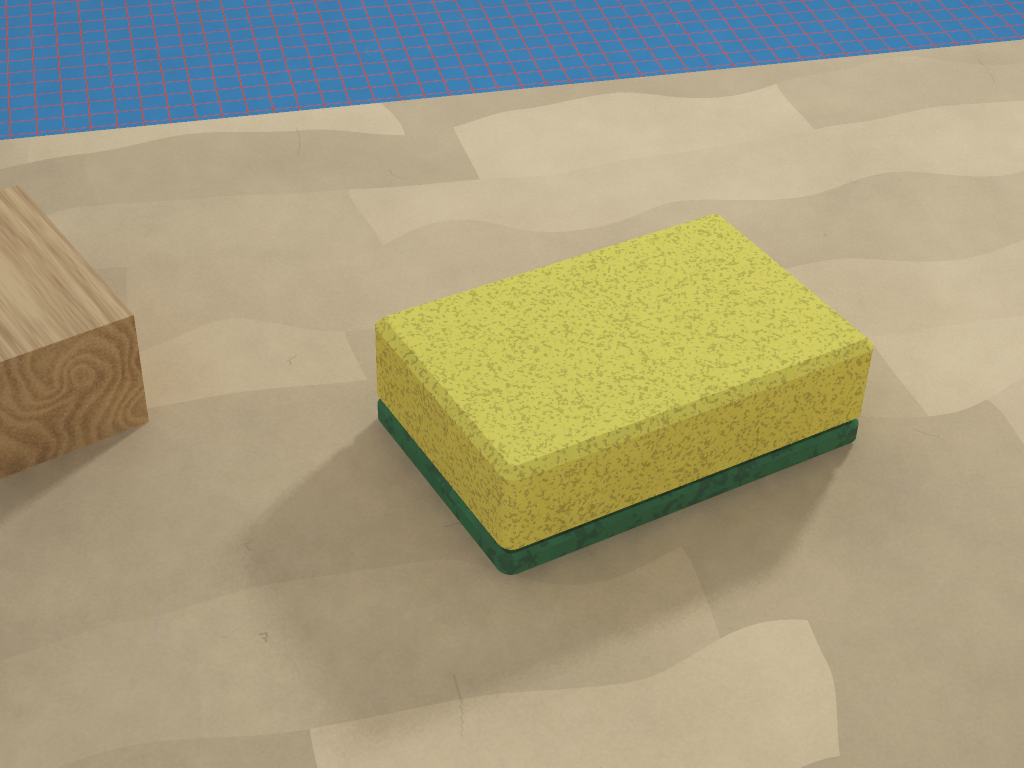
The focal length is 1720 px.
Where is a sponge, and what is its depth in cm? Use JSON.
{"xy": [616, 388], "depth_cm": 35.1}
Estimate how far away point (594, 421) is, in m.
0.343
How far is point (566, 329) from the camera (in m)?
0.366
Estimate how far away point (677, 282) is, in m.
0.381
